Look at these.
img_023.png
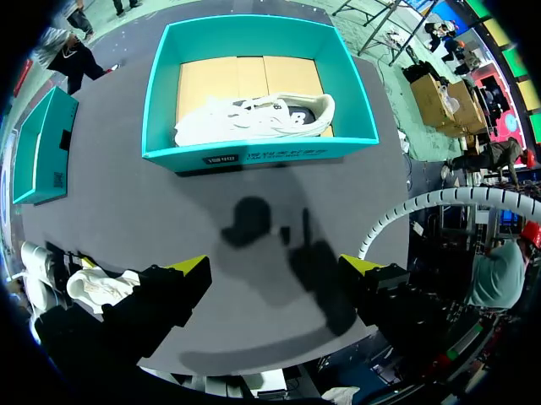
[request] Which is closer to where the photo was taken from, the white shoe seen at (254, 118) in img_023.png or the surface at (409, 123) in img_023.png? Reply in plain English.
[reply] The white shoe seen at (254, 118) in img_023.png is closer.
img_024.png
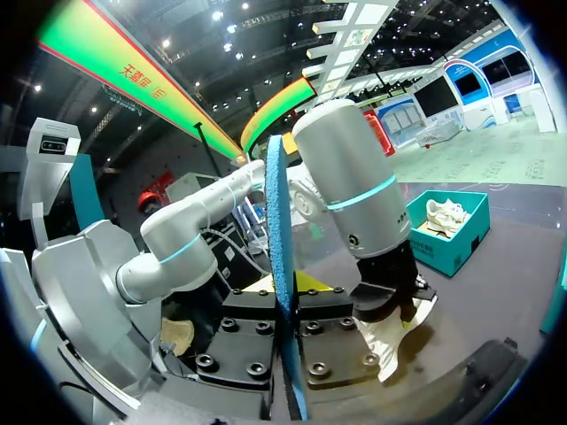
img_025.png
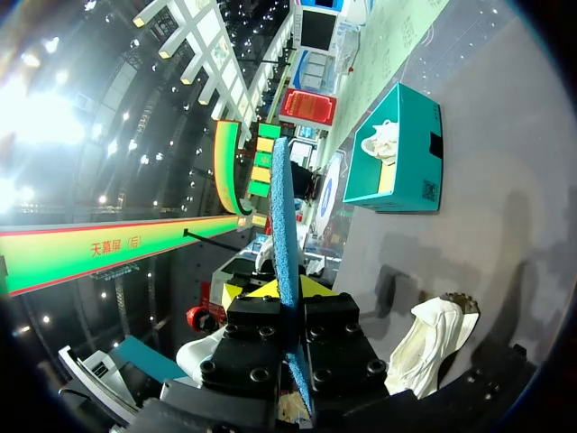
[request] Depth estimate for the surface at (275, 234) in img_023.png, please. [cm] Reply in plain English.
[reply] Maybe 36.3 cm.
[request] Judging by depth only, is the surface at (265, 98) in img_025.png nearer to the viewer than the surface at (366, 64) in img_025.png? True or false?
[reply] False
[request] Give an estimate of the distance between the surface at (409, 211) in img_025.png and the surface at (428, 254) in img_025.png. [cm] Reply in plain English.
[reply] I get 15.8 cm.
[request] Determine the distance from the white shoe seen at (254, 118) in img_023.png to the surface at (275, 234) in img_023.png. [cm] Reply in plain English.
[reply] 22.8 cm
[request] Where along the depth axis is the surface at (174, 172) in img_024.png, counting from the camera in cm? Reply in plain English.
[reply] 662.1 cm or so.
